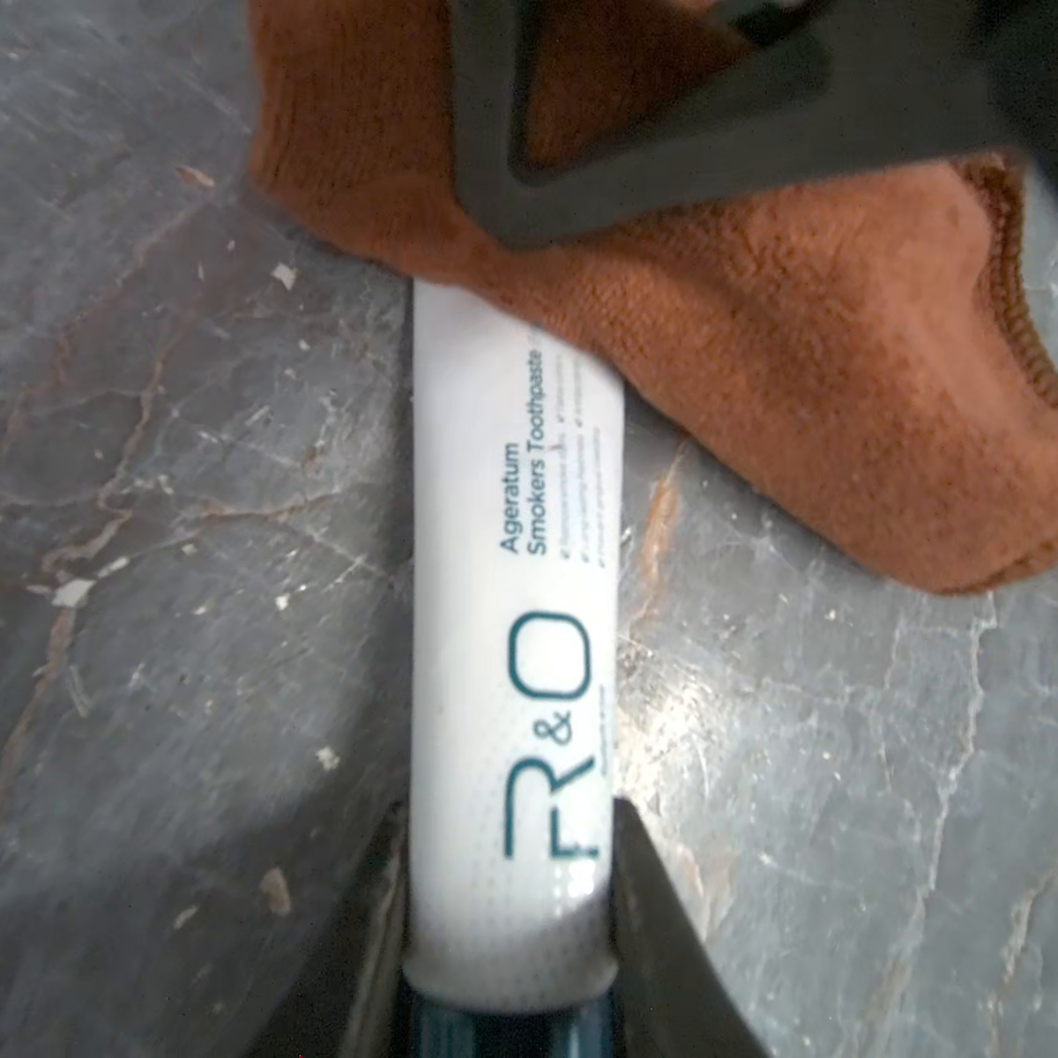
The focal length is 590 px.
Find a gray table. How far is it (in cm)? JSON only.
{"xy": [19, 459], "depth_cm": 9.7}
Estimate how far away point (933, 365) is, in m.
0.10
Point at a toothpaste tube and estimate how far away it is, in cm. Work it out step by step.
Position in the image: (510, 593)
Edge pixels: (414, 668), (615, 671)
Apparent span = √((615 - 414)² + (671 - 668)²) = 201 px
True span ≈ 2.9 cm
Distance = focal length × true span / apparent span = 590 × 2.9 / 201 = 8.5 cm
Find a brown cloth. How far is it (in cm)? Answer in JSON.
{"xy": [753, 346], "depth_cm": 10.1}
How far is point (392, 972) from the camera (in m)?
0.07
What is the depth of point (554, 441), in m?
0.10
